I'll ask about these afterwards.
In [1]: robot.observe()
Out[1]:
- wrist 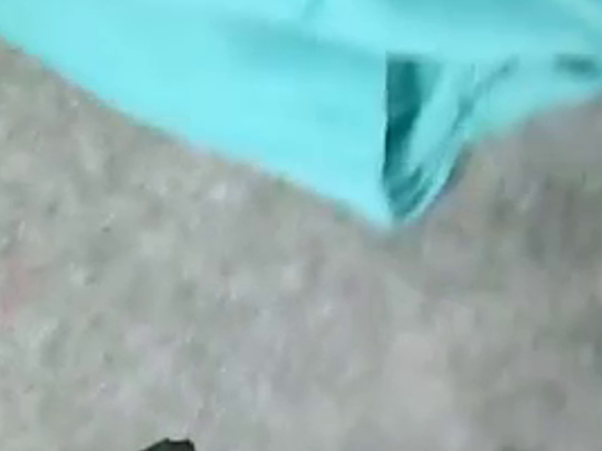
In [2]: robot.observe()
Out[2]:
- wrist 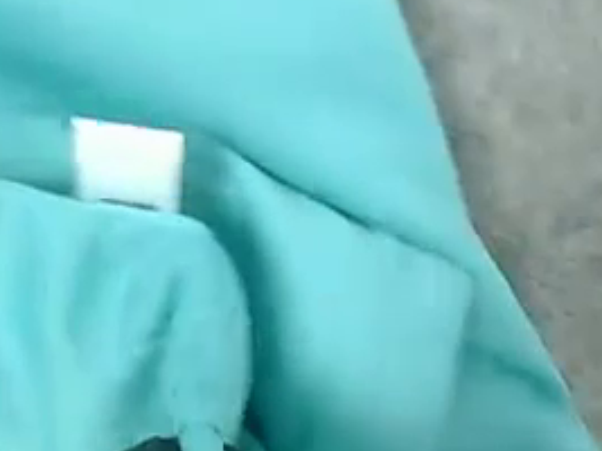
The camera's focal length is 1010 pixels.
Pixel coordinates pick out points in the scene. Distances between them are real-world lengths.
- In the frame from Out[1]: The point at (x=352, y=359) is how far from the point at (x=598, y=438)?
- 6.1 cm.
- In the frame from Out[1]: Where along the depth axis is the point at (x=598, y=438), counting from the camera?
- 23.6 cm.
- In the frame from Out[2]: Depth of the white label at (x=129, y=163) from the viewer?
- 15.0 cm.
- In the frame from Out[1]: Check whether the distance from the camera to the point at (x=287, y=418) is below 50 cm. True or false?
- True.
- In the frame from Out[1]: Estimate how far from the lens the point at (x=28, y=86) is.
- 20.6 cm.
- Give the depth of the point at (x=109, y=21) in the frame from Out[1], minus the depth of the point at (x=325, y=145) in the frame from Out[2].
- 4.6 cm.
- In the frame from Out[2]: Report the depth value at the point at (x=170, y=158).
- 15.0 cm.
